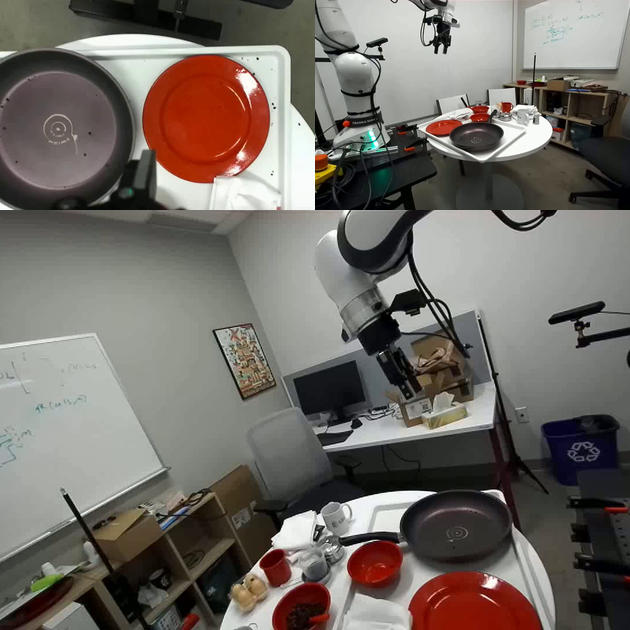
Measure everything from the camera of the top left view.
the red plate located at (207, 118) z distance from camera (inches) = 25.5
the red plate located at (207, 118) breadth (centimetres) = 25.4
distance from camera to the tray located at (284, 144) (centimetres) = 66.7
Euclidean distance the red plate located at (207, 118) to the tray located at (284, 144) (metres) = 0.172
